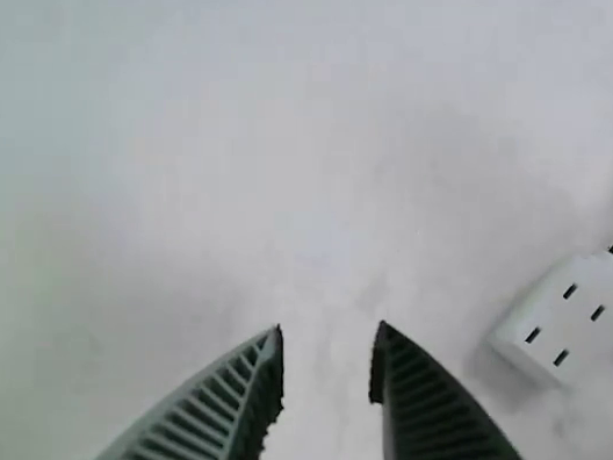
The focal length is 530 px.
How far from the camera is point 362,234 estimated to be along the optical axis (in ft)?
0.676

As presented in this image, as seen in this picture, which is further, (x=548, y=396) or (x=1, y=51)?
(x=1, y=51)

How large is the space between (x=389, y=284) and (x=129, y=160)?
4.73 inches

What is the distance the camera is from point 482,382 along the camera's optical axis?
0.189 metres

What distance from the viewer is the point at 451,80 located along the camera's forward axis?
21.5cm

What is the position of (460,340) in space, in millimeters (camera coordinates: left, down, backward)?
(-56, 40, -193)

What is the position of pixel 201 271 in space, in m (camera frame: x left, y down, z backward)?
(0.042, 0.016, -0.210)

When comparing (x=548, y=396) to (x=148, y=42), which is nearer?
(x=548, y=396)

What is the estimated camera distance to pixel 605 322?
7.46 inches

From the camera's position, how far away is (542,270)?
196 mm

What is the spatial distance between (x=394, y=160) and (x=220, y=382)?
0.134 meters

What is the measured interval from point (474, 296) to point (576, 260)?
3.9 centimetres

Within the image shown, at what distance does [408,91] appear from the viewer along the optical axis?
8.52 inches

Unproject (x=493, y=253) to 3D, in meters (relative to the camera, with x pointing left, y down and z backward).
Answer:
(-0.070, 0.009, -0.199)

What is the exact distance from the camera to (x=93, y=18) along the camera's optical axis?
241 mm

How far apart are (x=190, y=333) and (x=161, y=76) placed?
112mm

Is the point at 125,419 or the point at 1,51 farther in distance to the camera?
the point at 1,51

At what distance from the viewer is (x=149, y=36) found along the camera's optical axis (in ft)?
0.776

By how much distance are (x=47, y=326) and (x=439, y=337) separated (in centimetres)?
15.4

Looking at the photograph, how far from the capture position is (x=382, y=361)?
115mm

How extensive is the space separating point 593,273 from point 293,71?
141 millimetres
